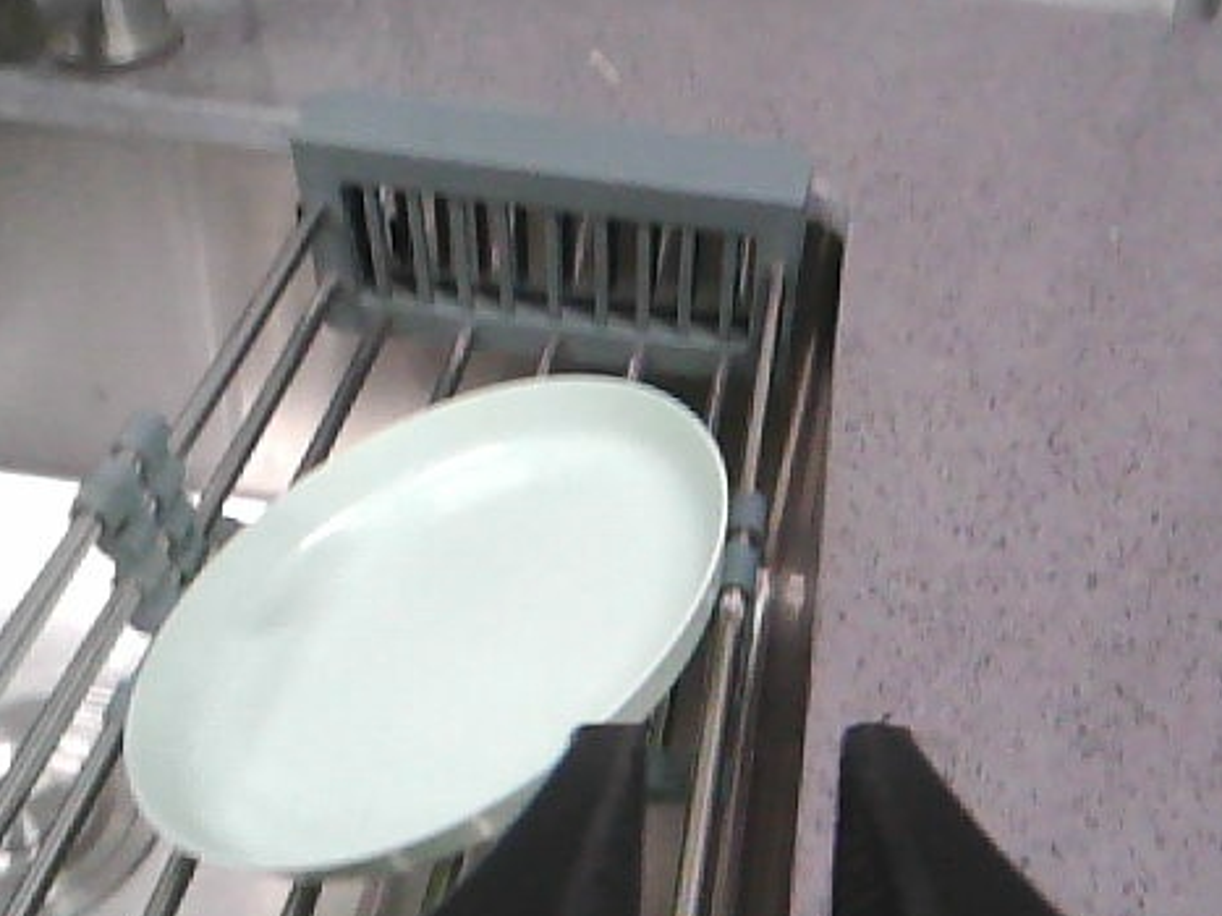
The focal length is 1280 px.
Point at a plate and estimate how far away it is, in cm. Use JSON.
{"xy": [490, 582], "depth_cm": 39.5}
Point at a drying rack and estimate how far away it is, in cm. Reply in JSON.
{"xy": [548, 242], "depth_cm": 47.7}
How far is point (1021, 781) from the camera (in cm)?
30.9
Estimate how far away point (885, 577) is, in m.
0.352
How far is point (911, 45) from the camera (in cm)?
57.8
